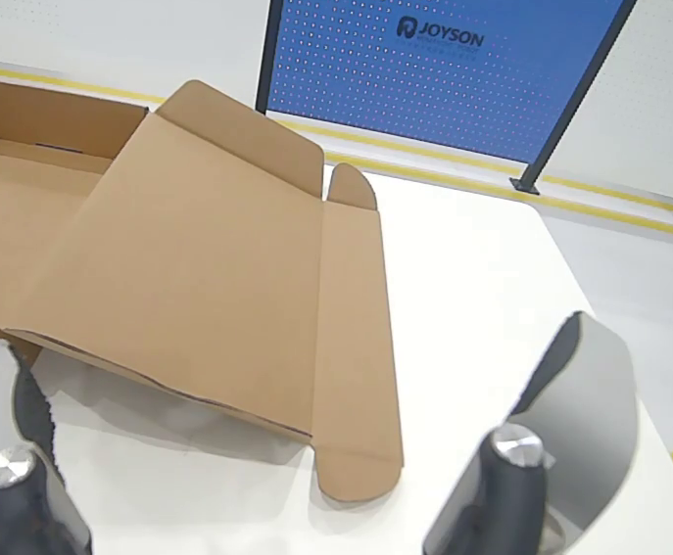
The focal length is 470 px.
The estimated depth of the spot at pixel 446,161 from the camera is 265 cm.
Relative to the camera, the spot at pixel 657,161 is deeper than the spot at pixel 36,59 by 44 cm.
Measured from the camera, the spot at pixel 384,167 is 241 cm away.
